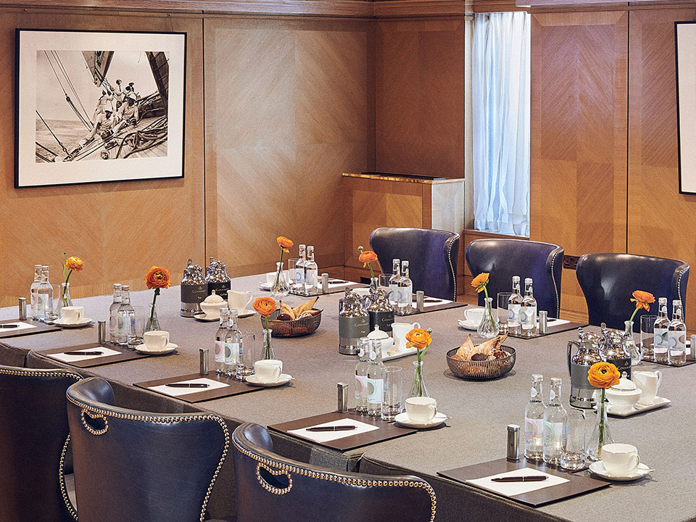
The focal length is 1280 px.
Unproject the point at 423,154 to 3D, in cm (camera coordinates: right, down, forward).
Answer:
(58, -83, 983)

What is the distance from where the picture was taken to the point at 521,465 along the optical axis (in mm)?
3101

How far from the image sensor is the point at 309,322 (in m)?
4.89

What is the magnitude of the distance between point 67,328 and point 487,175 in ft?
16.2

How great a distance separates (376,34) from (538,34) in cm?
190

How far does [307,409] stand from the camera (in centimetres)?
374

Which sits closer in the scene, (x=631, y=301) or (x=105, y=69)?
(x=631, y=301)

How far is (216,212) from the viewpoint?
367 inches

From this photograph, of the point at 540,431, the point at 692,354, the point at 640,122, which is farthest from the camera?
the point at 640,122

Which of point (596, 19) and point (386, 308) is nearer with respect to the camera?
point (386, 308)

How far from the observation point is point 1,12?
806cm

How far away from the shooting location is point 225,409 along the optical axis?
3777mm

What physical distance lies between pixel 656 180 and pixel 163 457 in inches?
206

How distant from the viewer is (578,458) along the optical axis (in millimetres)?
3089

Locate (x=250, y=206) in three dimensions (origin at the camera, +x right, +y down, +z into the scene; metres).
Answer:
(-0.71, -0.40, 9.49)

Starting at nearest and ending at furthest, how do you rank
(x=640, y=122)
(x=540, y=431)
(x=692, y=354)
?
(x=540, y=431), (x=692, y=354), (x=640, y=122)

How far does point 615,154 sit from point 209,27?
3004 mm

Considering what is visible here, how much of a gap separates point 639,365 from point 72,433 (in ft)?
6.17

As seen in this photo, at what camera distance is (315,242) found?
32.6 feet

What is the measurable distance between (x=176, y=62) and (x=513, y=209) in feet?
8.59

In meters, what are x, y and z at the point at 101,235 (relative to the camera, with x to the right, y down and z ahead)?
(-1.65, -0.17, 8.77)

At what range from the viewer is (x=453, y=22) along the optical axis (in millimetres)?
9437
